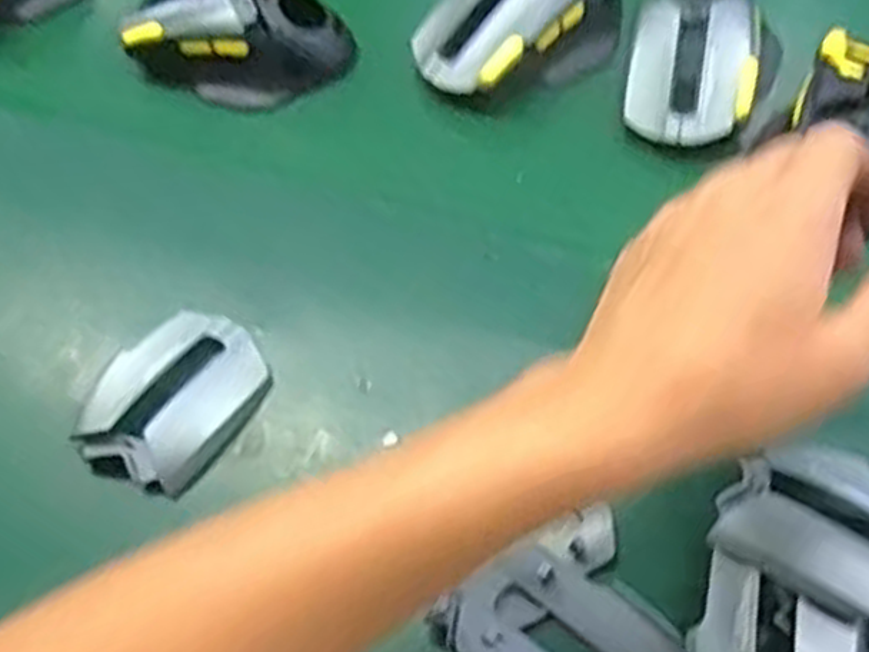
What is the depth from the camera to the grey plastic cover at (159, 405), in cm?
45.5
